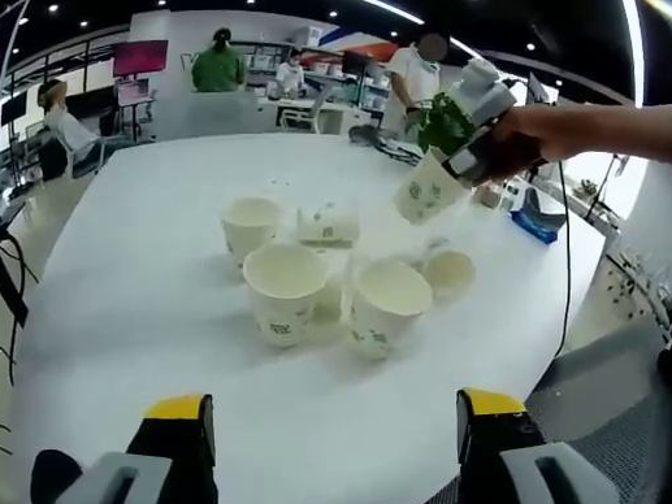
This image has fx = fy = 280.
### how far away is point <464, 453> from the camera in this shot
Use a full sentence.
Point <464, 453> has a depth from the camera of 0.066 m.

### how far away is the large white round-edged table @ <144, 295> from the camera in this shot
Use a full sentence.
The large white round-edged table @ <144, 295> has a depth from the camera of 0.272 m.

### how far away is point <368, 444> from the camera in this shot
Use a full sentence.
Point <368, 444> has a depth from the camera of 0.188 m.

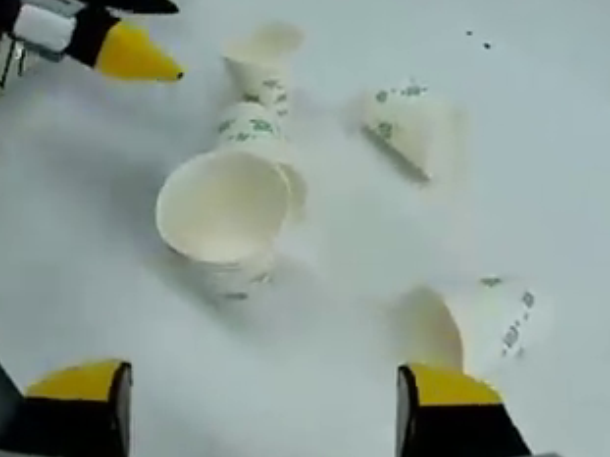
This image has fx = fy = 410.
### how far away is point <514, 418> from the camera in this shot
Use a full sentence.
Point <514, 418> has a depth from the camera of 0.237 m.

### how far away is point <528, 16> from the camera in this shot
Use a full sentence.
Point <528, 16> has a depth from the camera of 0.520 m.

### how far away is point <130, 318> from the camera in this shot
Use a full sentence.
Point <130, 318> has a depth from the camera of 0.273 m.

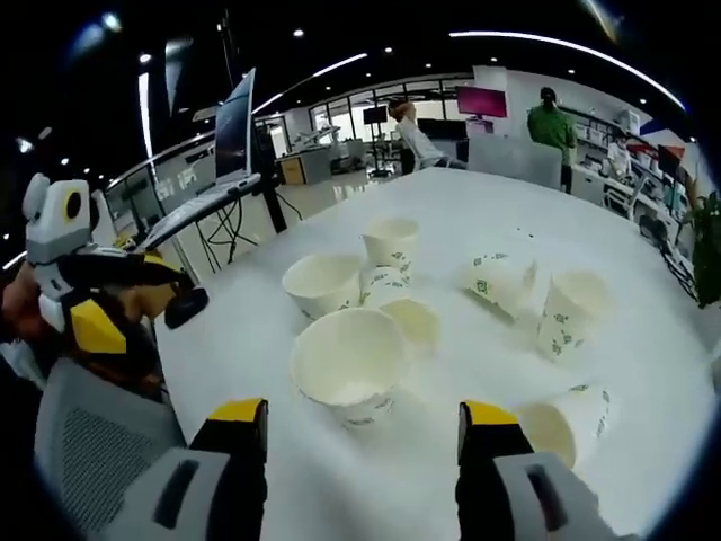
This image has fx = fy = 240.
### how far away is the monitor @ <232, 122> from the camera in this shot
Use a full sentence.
The monitor @ <232, 122> has a depth from the camera of 0.376 m.

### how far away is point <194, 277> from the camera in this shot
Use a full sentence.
Point <194, 277> has a depth from the camera of 1.447 m.

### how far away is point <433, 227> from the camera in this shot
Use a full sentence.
Point <433, 227> has a depth from the camera of 0.446 m.

